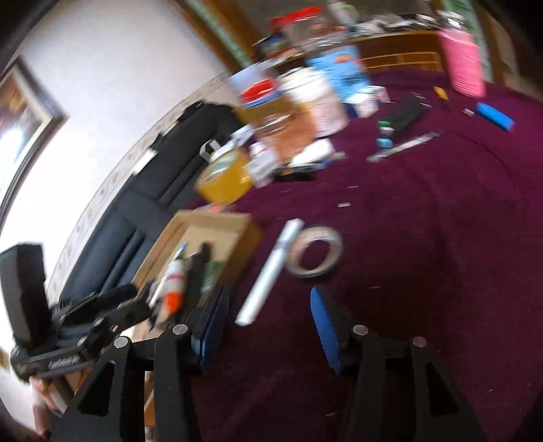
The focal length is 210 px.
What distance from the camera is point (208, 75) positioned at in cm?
132.4

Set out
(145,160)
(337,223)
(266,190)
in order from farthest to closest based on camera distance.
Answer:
(145,160)
(266,190)
(337,223)

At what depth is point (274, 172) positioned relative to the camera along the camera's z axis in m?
0.315

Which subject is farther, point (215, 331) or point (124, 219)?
point (124, 219)

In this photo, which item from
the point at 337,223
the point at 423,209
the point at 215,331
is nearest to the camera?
the point at 215,331

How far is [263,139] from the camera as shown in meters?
0.304

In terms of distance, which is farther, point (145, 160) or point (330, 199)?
point (145, 160)

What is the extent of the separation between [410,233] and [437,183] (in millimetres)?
77

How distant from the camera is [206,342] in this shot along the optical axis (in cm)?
7.3

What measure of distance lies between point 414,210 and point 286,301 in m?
0.158

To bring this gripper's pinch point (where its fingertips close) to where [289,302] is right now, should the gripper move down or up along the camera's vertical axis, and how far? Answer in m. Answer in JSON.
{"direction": "down", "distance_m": 0.029}

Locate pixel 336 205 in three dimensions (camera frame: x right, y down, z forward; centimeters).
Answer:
(7.9, -3.2, 23.1)

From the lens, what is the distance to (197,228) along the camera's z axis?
1.211 ft

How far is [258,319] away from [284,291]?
39 mm

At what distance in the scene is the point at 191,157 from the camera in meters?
1.174

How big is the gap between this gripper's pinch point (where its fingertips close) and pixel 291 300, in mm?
73

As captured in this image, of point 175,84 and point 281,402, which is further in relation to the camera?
point 175,84

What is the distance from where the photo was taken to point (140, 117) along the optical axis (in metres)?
1.088

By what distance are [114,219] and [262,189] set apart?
3.527ft

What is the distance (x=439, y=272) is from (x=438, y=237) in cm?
3.4

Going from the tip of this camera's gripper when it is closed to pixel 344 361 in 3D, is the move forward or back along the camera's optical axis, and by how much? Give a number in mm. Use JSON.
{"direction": "back", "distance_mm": 64}

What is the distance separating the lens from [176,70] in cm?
113.1

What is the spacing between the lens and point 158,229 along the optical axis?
106.9 cm

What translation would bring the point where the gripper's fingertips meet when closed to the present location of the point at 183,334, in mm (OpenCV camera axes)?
(-36, 4, -57)

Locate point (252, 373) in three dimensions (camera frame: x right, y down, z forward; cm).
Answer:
(-1.5, 13.1, 16.4)

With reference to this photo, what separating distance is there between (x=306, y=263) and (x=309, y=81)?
0.282m

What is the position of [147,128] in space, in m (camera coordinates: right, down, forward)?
(-0.853, -0.740, 1.152)
